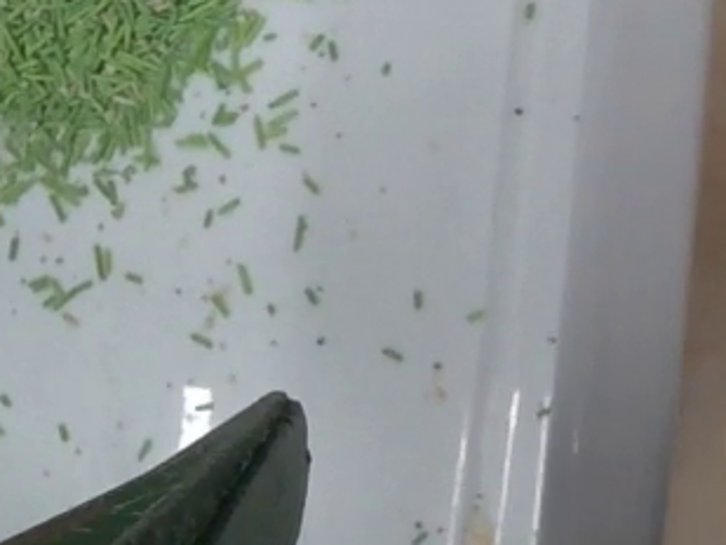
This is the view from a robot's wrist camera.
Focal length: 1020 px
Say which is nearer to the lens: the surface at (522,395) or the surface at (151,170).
The surface at (522,395)
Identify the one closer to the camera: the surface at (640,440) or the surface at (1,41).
The surface at (640,440)
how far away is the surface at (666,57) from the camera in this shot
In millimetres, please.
263 mm
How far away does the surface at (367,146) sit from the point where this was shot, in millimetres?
293 mm
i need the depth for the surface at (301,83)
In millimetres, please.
301 mm
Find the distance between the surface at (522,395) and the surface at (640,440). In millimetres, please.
34 mm
